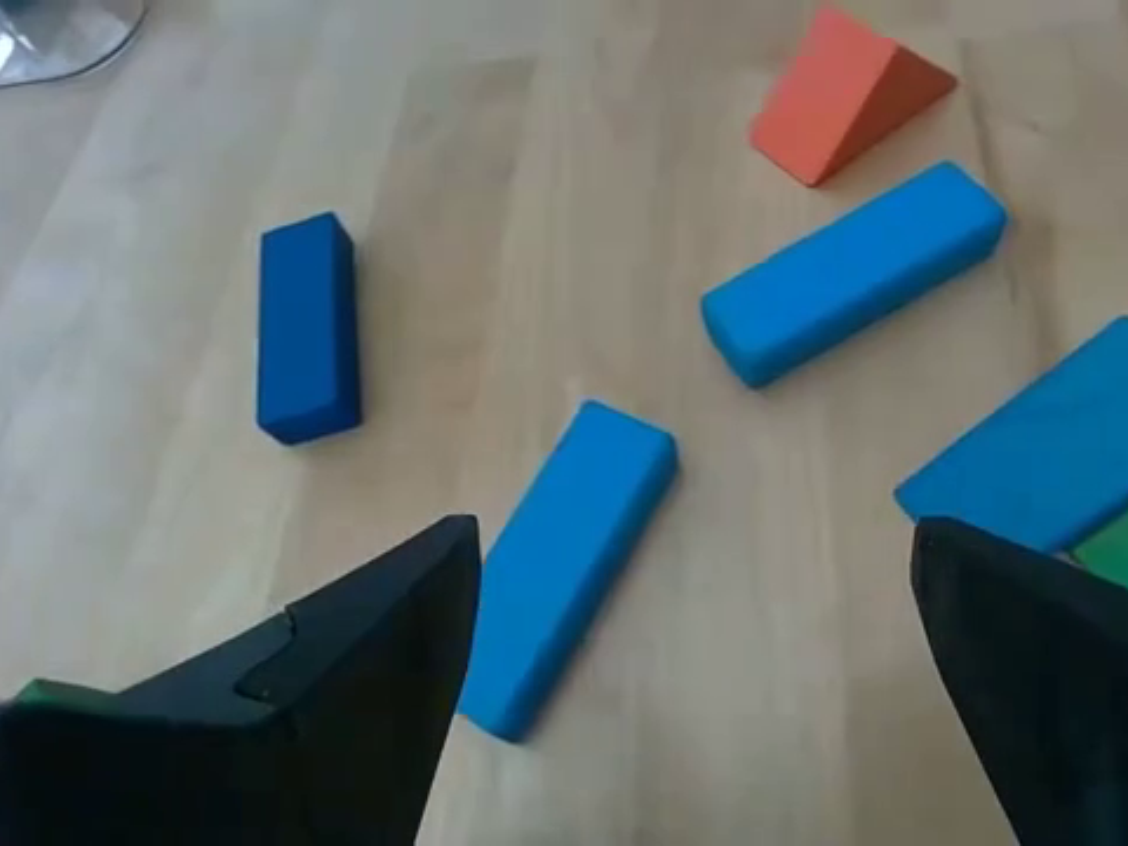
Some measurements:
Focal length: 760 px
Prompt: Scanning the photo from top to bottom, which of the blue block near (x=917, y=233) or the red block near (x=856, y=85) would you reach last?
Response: the blue block

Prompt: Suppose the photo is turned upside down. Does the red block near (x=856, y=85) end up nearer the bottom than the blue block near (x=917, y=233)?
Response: yes

